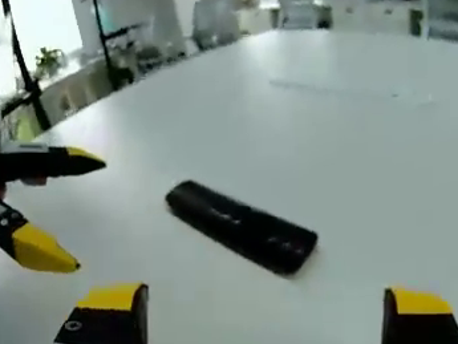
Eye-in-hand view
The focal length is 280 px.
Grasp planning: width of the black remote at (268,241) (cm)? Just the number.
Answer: 3.7
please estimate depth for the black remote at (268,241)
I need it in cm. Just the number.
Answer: 20.1
